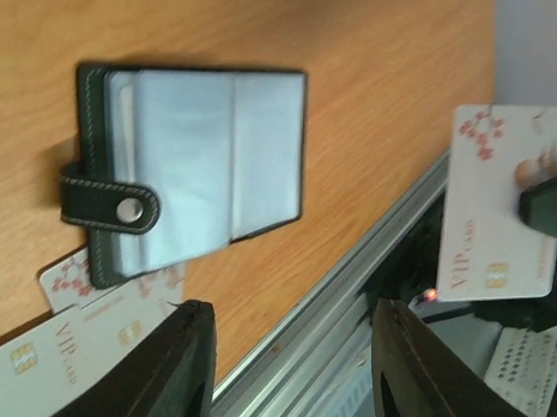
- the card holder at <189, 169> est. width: 97 mm
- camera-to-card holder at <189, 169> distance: 236 mm
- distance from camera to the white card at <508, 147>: 193 mm
